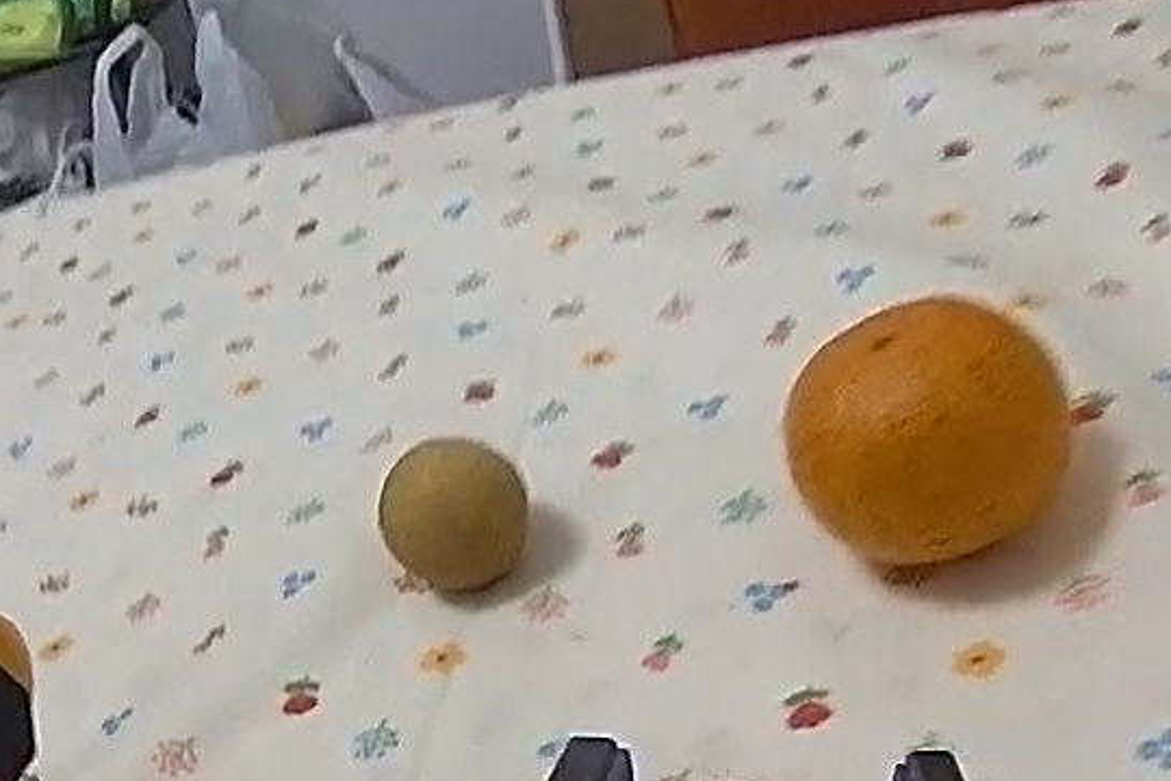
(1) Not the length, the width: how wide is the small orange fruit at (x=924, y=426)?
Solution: 4.3 centimeters
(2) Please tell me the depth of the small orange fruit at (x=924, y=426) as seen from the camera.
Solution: 23.8 centimeters
